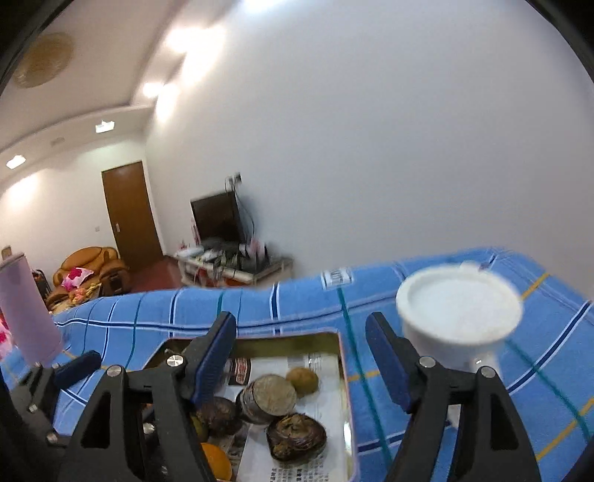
Point 281,181 has a depth from the camera of 146 cm.
Along the optical axis, point 377,346 is offset behind point 445,405 by 5 cm.
In camera coordinates, point 355,193 has a depth of 116 cm.
The distance from the camera to point 171,163 exceeds that to point 325,203 by 126 cm.
In camera coordinates, point 135,279 has a depth of 321 cm.
Between point 171,163 and point 377,346, the distance is 331 cm.
